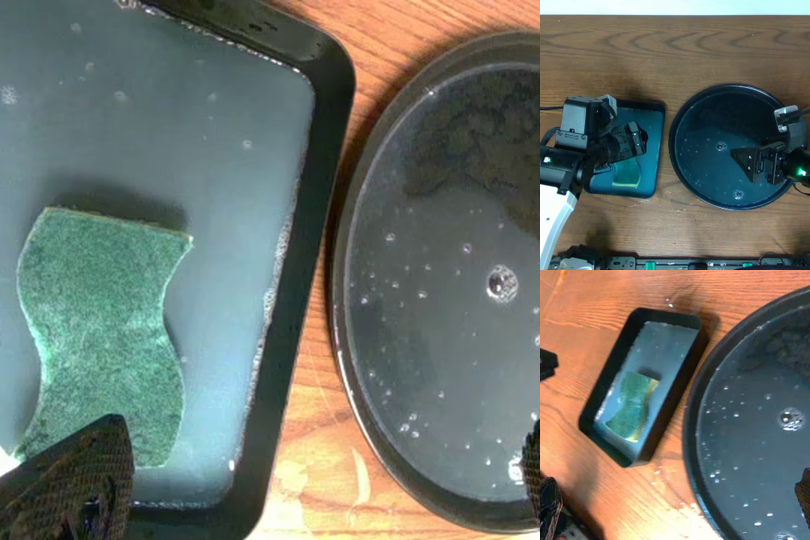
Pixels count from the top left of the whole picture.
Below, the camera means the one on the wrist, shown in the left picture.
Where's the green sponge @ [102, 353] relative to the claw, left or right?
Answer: Pretty sure it's left.
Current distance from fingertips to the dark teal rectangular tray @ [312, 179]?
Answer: 20.4 centimetres.
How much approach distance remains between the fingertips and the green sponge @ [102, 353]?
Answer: The green sponge @ [102, 353] is 11.2 centimetres ahead.
